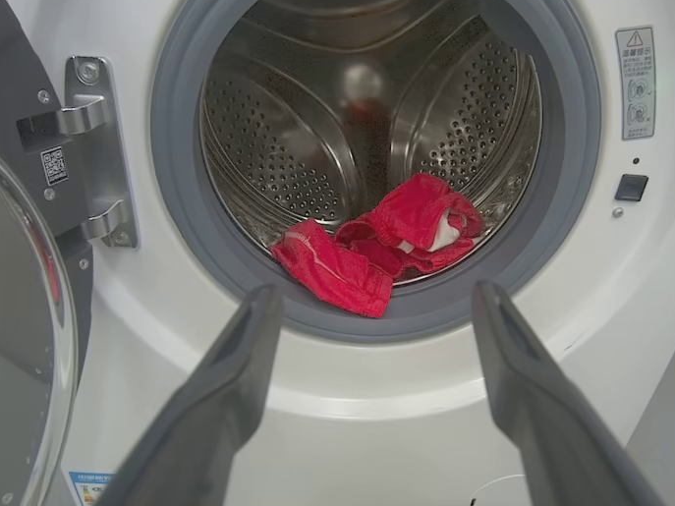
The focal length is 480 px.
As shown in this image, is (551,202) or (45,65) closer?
(45,65)

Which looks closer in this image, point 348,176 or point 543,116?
point 543,116

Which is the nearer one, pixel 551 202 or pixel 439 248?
pixel 551 202

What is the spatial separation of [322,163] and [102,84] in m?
0.417

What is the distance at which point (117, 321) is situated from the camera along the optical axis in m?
0.396

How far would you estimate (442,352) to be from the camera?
17.13 inches

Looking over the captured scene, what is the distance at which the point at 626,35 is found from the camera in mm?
295

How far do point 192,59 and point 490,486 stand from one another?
0.481 m

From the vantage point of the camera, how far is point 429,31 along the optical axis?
0.573m

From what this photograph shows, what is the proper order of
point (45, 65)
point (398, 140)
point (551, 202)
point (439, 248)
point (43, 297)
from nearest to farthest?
point (43, 297) → point (45, 65) → point (551, 202) → point (439, 248) → point (398, 140)

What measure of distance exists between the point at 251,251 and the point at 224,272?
42mm

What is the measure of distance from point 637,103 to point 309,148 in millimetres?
457

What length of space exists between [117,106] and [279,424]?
0.979 feet

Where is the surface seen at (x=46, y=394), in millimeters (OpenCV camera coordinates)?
(-131, 64, 231)

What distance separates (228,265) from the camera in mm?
391

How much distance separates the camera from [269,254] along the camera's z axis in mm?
450

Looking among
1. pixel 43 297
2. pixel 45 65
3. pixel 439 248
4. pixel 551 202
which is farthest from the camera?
pixel 439 248

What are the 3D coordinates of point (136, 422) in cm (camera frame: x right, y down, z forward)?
(-17.8, 15.0, 45.2)

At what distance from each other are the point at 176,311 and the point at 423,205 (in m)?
0.241

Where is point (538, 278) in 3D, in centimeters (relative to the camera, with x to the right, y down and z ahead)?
(17.0, 2.2, 39.8)

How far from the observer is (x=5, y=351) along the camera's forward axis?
25.8 centimetres

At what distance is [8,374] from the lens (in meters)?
0.260

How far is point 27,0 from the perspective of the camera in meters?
0.276
